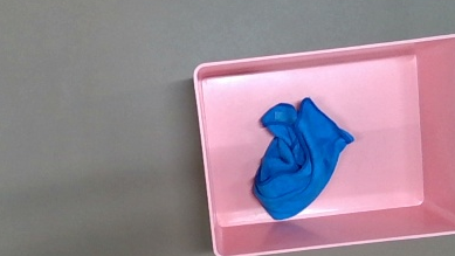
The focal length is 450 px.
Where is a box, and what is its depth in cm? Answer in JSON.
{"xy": [399, 185], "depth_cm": 64.3}
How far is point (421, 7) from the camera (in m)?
0.60
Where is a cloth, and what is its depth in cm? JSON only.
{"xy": [298, 163], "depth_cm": 61.8}
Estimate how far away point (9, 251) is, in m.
0.67
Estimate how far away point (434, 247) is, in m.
0.65
